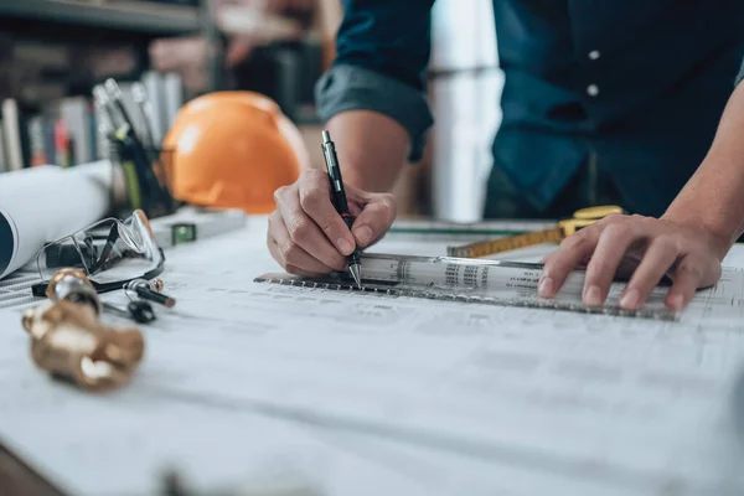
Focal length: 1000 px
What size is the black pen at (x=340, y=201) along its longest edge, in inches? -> 5.8 inches.
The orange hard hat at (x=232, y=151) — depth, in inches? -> 51.6 inches.
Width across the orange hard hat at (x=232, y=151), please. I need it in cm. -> 19.2 centimetres.
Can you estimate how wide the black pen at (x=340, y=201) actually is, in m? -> 0.012 metres.
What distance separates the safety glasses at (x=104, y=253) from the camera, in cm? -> 96.4 centimetres.
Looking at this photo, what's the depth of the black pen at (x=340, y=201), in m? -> 0.923 metres.
